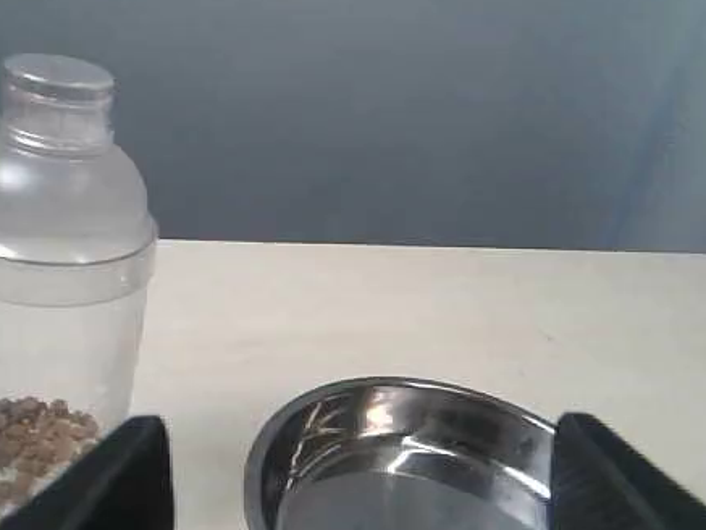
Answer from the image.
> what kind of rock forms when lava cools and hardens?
igneous rock
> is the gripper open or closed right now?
it's open, with a wide gap between the fingers.
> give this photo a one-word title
tabletop
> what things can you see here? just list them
clear shaker with brown bits, shiny metal bowl, pale table, dark gripper fingers
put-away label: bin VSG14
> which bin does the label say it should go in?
bin VSG14
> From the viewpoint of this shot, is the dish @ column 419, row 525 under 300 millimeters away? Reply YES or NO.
NO
